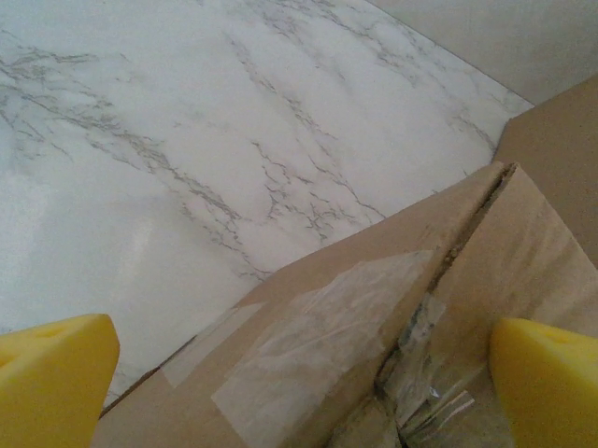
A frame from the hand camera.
Prompt: Could you work out the distance between the surface at (x=586, y=178) and the box at (x=374, y=317)? Report lengths in centimetres.
Response: 23.2 centimeters.

Prompt: What's farther from the viewpoint: the box at (x=374, y=317) or the surface at (x=419, y=182)?
Response: The surface at (x=419, y=182).

Prompt: Of the surface at (x=586, y=178) and the surface at (x=420, y=97), which lies nearer to the camera?
Response: The surface at (x=586, y=178).

